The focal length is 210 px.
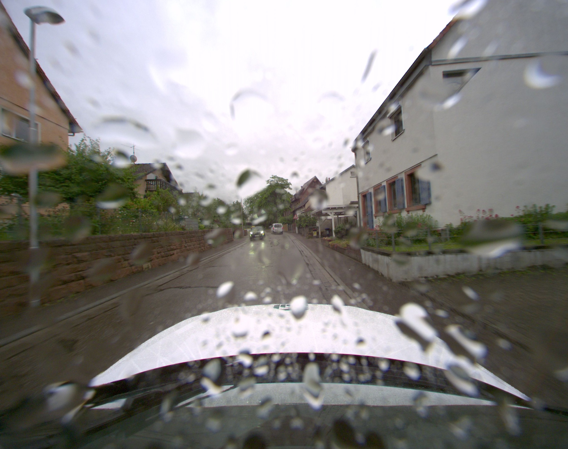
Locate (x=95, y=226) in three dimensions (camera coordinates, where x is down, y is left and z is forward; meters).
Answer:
(0.09, 6.34, 7.01)

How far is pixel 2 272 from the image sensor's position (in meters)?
4.13

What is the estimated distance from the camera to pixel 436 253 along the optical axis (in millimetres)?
5119

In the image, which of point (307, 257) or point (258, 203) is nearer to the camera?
point (307, 257)

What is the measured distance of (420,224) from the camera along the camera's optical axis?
24.2 feet

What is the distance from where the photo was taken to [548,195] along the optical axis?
23.1ft

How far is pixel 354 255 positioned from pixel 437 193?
357 centimetres

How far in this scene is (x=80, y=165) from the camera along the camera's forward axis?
7.57m

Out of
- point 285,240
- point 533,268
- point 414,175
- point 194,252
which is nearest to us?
point 533,268

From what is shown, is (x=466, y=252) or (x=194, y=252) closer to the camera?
(x=466, y=252)

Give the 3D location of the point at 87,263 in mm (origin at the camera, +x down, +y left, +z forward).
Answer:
(1094, 5520, 5845)

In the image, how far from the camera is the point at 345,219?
22.6 meters

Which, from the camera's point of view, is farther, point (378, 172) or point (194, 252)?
point (194, 252)

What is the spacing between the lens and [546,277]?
4.28m

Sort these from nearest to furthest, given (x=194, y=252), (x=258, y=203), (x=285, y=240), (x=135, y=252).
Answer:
(x=135, y=252)
(x=194, y=252)
(x=285, y=240)
(x=258, y=203)

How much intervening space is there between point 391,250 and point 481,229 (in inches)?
127

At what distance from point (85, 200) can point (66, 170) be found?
1.23 meters

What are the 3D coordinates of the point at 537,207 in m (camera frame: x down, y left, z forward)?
(-0.50, -8.25, 7.03)

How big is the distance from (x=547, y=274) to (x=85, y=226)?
1182 centimetres

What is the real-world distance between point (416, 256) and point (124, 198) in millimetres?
11344

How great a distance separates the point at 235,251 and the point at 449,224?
36.6ft

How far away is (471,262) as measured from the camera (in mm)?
5076

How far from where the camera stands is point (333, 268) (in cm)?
699
